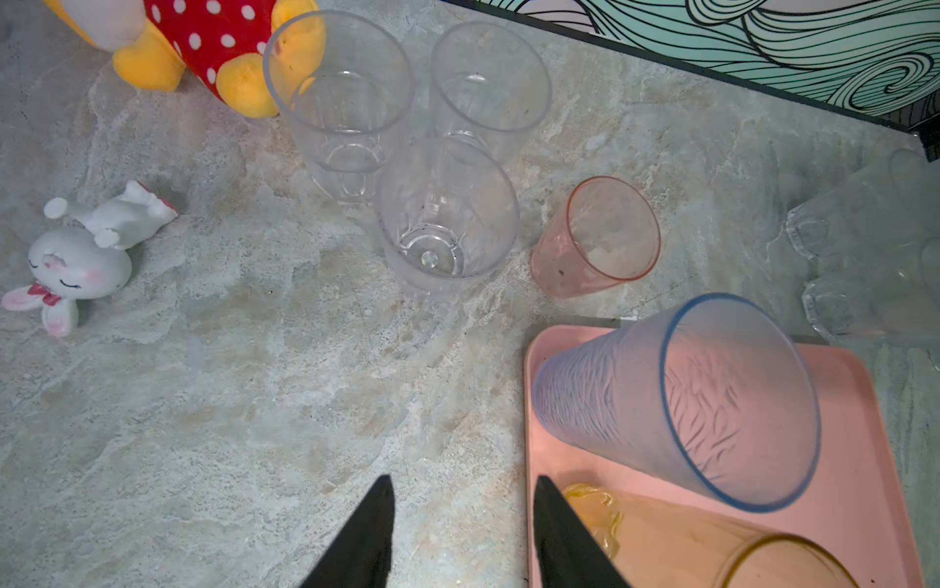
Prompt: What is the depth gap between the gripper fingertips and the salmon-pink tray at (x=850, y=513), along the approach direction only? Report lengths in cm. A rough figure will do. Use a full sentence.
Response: Along the tool axis, the salmon-pink tray at (x=850, y=513) sits beyond the tool tip by 13 cm.

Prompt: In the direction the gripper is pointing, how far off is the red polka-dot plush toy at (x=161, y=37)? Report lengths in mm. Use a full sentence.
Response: To be level with the red polka-dot plush toy at (x=161, y=37), the gripper must still advance 218 mm.

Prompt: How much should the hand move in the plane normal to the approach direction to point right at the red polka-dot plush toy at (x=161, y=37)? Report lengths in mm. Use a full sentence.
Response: The sideways and vertical offset from the gripper's axis to the red polka-dot plush toy at (x=161, y=37) is 202 mm left and 138 mm up.

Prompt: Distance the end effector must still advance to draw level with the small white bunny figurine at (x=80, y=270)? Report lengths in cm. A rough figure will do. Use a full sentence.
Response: The gripper's remaining advance to be level with the small white bunny figurine at (x=80, y=270) is 12 cm.

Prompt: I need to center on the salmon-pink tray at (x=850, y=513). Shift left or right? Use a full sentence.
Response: For alignment with the salmon-pink tray at (x=850, y=513), the direction of travel is right.

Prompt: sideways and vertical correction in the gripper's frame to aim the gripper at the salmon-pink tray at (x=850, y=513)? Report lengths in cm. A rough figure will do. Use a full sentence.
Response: The in-plane displacement from the gripper axis to the salmon-pink tray at (x=850, y=513) amounts to 36 cm right and 21 cm down.

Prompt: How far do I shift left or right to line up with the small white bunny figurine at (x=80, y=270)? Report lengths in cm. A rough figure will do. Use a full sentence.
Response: The horizontal offset in the image from the tool tip to the small white bunny figurine at (x=80, y=270) is 22 cm left.

